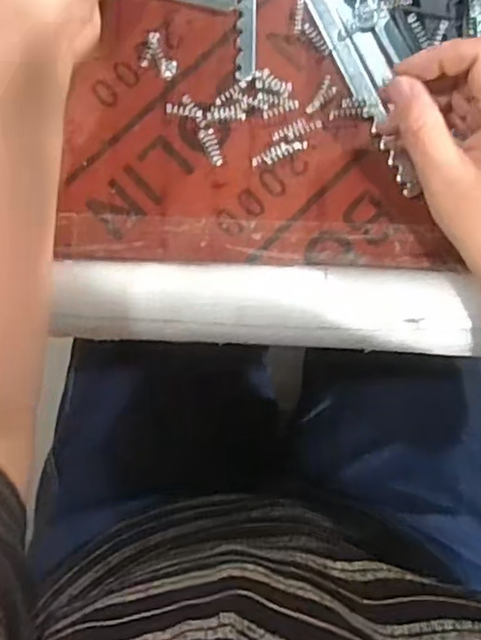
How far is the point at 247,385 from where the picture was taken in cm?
54.9

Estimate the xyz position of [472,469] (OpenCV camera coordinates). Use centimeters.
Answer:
(17.6, 11.2, 52.0)

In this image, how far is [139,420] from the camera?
522mm

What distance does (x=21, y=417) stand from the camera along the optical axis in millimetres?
329

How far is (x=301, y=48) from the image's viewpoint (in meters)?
0.39

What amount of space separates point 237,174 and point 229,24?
0.304ft

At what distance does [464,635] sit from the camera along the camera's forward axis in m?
0.26

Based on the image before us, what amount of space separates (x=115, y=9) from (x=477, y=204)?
0.781 feet

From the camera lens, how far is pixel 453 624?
0.872 feet

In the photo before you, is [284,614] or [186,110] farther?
[186,110]

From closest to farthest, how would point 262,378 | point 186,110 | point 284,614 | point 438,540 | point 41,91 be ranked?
1. point 284,614
2. point 41,91
3. point 186,110
4. point 438,540
5. point 262,378

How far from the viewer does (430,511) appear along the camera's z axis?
495mm

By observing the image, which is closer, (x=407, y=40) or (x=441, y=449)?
(x=407, y=40)

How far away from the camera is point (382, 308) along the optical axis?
0.38 meters

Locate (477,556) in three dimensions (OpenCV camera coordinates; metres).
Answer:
(0.168, 0.167, 0.495)

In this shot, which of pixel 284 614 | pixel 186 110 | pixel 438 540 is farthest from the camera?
pixel 438 540

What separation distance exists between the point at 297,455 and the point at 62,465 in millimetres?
189

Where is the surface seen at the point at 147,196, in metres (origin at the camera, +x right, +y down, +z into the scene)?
(-0.055, -0.073, 0.379)

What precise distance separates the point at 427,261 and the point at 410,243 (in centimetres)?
1.5

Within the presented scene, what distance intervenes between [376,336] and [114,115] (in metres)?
0.20

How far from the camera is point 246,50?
38.2 cm

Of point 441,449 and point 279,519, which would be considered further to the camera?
point 441,449

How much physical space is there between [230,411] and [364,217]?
0.22 meters
